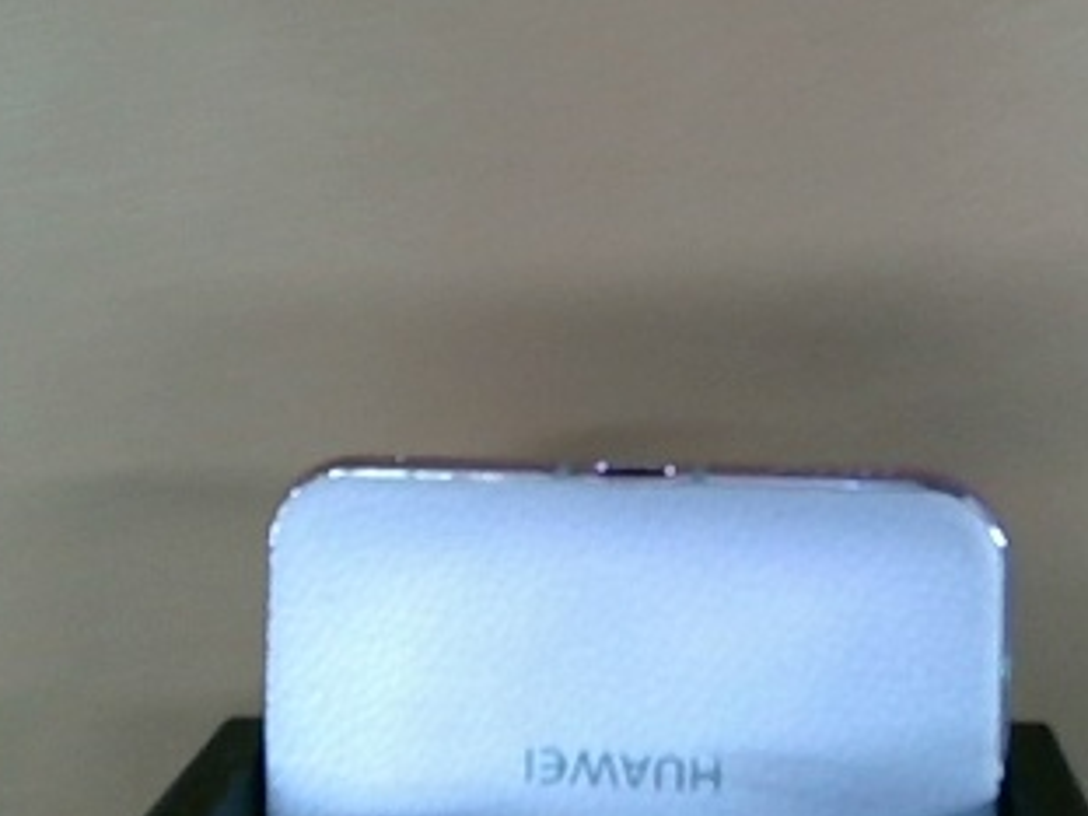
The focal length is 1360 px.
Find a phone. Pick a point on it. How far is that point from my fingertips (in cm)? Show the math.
Where the fingertips would meet: at (650, 772), depth ~ 16.4 cm
Phone: at (634, 744), depth ~ 13.2 cm
Forward = object depth - fingertip depth = 13.2 - 16.4 = -3.2 cm
Right of the fingertips ~ 0.1 cm
Down from the fingertips ~ -1.4 cm
Distance = sqrt(forward**2 + right**2 + down**2) = sqrt((-3.2)**2 + 0.1**2 + (-1.4)**2) = 3.5 cm
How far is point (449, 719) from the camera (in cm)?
13.3
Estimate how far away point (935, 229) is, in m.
0.215
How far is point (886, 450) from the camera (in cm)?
21.4
